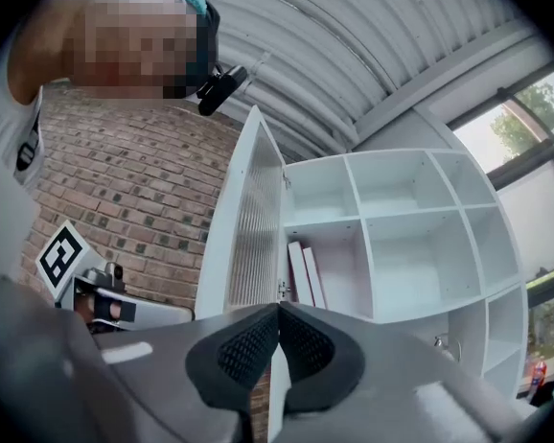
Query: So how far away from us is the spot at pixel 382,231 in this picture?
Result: The z-distance from the camera to the spot at pixel 382,231 is 50.2 centimetres.
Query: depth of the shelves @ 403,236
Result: From the lens, the shelves @ 403,236 is about 53.0 centimetres away.
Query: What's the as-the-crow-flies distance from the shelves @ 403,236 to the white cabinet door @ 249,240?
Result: Measured point to point, the shelves @ 403,236 and the white cabinet door @ 249,240 are 67.1 centimetres apart.
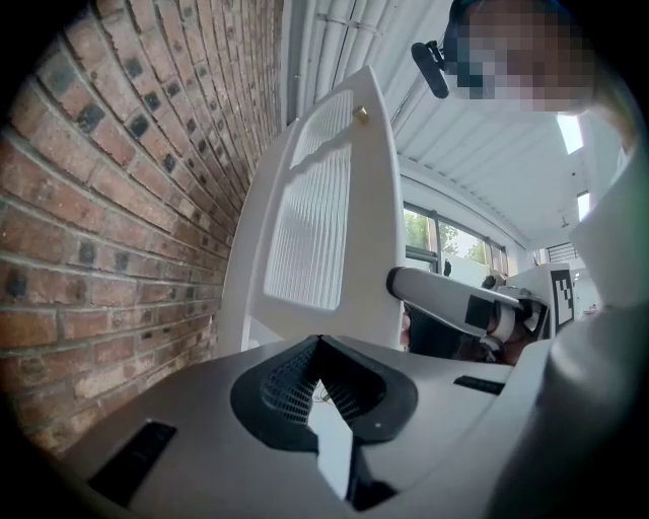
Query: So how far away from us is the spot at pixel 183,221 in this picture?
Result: The z-distance from the camera to the spot at pixel 183,221 is 32.7 centimetres.
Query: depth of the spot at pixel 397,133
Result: From the lens, the spot at pixel 397,133 is about 123.5 centimetres away.
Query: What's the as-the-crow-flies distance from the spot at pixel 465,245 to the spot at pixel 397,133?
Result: Measured point to point, the spot at pixel 465,245 and the spot at pixel 397,133 are 220.8 centimetres apart.
